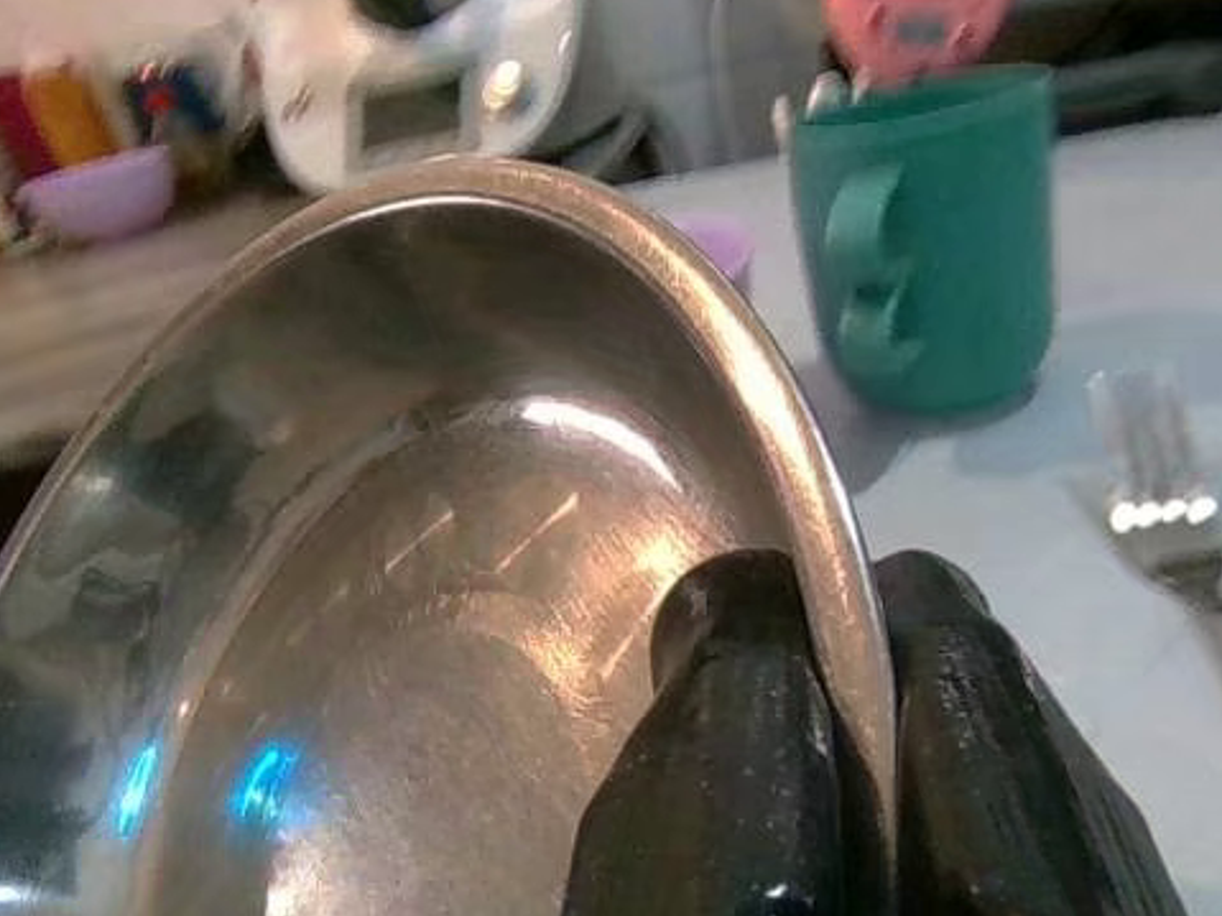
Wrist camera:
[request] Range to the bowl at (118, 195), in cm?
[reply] About 93.6cm.
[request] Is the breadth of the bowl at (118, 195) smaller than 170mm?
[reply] Yes.
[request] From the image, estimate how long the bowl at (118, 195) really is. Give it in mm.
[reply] About 124mm.
